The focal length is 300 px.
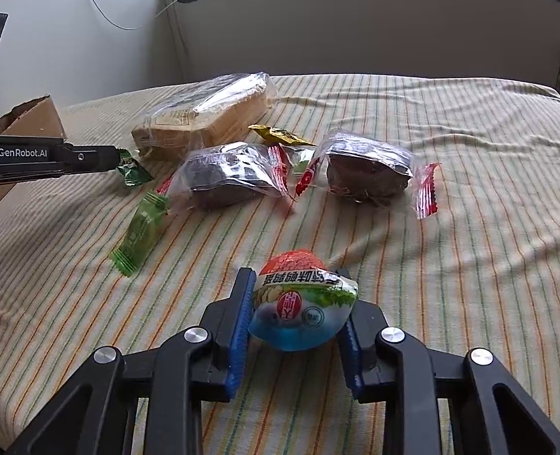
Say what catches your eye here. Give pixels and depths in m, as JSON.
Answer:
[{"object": "round jelly cup", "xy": [303, 303], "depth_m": 0.094}, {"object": "long pale-green wafer packet", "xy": [141, 235], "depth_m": 0.150}]

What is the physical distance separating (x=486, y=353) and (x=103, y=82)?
0.738 metres

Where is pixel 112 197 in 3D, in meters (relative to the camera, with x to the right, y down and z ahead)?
(-0.124, -0.020, 0.199)

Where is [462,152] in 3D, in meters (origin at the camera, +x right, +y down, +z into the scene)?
(0.133, -0.052, 0.188)

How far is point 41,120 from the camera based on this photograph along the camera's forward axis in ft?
0.870

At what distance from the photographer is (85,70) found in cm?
47.2

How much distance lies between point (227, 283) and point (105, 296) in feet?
0.219

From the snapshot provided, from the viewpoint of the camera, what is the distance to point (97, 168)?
188 millimetres

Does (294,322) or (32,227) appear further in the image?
(32,227)

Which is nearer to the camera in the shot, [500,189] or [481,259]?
[481,259]

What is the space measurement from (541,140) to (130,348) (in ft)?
1.076

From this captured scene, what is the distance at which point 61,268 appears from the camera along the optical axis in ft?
0.495

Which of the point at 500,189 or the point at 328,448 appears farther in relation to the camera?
the point at 500,189

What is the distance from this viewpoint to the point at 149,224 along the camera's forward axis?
0.492 ft

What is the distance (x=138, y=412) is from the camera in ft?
0.303

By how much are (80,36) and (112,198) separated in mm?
514

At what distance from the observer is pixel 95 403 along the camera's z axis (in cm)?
5.1

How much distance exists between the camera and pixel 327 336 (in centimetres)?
9.2
